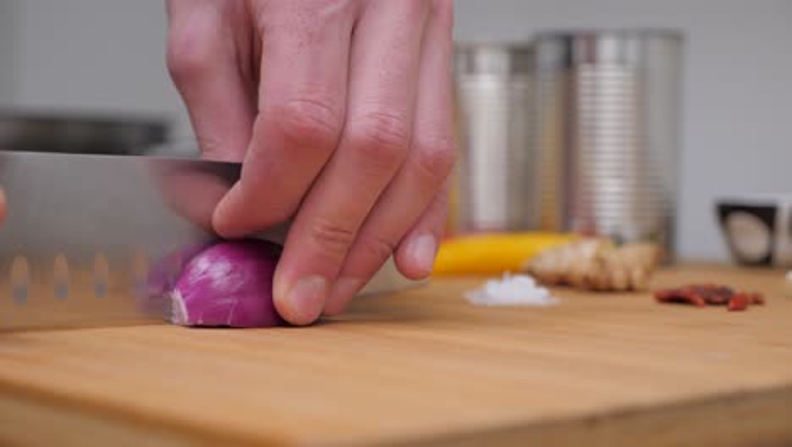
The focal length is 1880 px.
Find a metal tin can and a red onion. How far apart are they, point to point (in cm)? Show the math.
Metal tin can: pixel (608, 132), depth ~ 95.1 cm
Red onion: pixel (227, 286), depth ~ 60.9 cm
Difference across the image ~ 17.5 cm
Depth difference = 95.1 - 60.9 = 34.2 cm
Straight-line distance = sqrt(difference across the image**2 + depth difference**2) = sqrt(17.5**2 + 34.2**2) = 38.4 cm
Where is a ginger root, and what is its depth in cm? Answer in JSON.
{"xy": [596, 264], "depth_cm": 76.5}
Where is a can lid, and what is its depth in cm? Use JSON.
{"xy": [610, 33], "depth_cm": 94.9}
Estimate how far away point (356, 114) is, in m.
0.607
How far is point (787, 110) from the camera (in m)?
1.002
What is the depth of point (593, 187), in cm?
95.1
